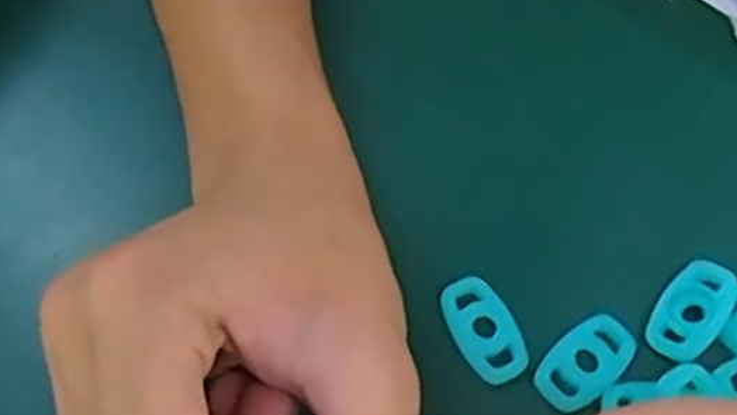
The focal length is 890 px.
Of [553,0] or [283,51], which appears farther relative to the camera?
[553,0]

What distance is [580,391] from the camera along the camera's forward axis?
0.275 metres

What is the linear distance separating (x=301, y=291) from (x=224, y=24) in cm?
9.9

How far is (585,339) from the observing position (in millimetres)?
281

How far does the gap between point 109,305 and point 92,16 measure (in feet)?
0.788

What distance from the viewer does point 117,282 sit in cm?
18.6

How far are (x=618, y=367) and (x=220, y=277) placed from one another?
0.136 m

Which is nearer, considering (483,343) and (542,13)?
(483,343)

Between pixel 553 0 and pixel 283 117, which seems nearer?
pixel 283 117

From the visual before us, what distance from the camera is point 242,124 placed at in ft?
0.840

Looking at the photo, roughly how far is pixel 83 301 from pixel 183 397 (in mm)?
32

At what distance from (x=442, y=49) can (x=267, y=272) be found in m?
0.180

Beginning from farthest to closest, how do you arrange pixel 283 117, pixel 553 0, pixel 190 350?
pixel 553 0 → pixel 283 117 → pixel 190 350

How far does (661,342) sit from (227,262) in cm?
14.8

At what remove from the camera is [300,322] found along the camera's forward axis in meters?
0.206

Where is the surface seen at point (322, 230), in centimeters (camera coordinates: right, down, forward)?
(-1.2, 0.6, 22.8)

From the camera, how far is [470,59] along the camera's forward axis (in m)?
0.361

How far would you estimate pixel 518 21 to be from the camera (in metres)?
0.359

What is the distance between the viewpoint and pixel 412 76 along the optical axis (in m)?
0.358

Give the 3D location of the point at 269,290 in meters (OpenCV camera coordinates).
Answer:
(-0.023, 0.019, 0.203)

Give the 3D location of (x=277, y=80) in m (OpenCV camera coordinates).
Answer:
(-0.027, -0.037, 0.258)

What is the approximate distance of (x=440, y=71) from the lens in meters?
0.360

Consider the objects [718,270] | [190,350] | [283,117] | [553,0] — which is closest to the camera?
[190,350]
